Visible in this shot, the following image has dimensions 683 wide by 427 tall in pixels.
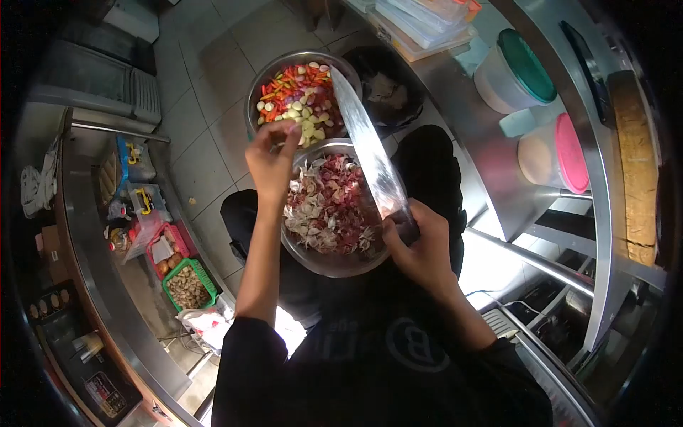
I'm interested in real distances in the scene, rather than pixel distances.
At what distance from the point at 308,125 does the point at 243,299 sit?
38.5 centimetres

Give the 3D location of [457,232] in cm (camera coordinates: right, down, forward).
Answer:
(26.4, 4.0, 44.2)

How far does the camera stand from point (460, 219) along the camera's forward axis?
43.5 cm

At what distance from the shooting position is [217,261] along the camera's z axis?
43.81 inches

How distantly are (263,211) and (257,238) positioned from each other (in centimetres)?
4.5

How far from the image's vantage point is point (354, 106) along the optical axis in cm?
22.0

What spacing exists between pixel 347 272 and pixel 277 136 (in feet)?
1.00

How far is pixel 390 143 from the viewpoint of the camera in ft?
2.59

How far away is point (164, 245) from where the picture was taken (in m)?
0.86

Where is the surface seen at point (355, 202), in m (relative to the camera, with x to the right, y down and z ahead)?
(0.036, -0.028, 0.508)

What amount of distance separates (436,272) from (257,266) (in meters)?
0.27

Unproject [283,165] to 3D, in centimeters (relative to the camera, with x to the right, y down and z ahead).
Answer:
(-8.3, -7.2, 30.7)

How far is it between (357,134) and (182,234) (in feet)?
3.64

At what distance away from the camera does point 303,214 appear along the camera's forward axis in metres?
0.48

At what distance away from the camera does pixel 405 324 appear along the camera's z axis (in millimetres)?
295

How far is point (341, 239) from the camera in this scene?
521mm

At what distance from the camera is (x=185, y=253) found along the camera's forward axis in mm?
883
